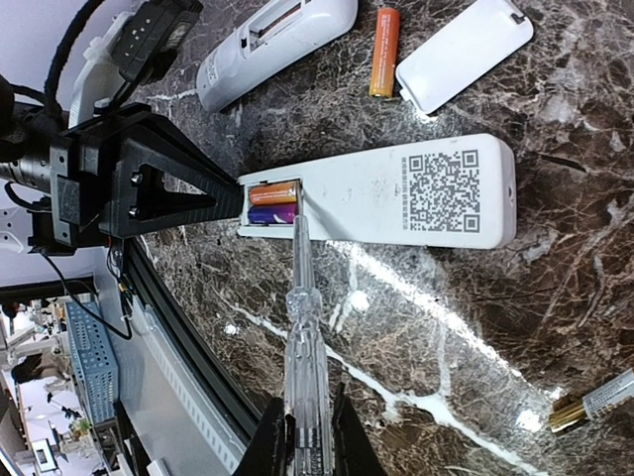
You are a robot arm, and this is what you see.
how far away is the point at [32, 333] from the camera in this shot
95.1 cm

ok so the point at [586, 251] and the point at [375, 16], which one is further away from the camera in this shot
the point at [375, 16]

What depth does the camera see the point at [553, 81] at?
9.0 cm

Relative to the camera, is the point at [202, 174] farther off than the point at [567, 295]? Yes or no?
yes

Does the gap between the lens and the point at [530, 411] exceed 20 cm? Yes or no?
no

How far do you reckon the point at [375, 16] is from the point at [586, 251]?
13.8 cm

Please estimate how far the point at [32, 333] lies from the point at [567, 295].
145.6 cm

